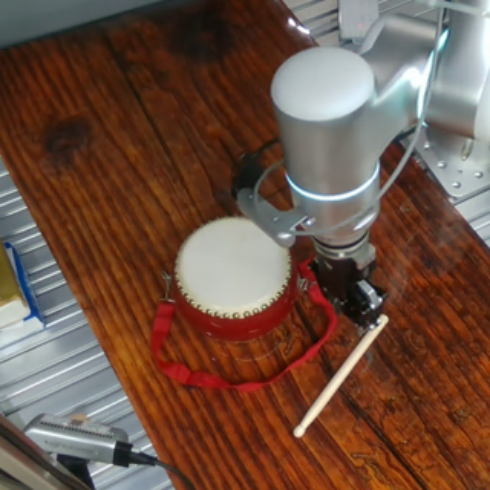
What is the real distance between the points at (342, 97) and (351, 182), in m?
0.110
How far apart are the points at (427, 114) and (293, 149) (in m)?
0.142
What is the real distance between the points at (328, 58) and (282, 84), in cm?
4.5
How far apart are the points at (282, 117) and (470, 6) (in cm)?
19.9
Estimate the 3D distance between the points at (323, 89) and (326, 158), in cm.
8.2
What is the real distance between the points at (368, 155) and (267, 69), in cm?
13.2
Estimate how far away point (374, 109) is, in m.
0.657
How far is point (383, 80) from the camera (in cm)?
65.1
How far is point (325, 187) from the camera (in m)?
0.703
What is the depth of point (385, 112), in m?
0.675
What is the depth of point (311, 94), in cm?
60.8
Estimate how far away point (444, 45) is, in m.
0.681
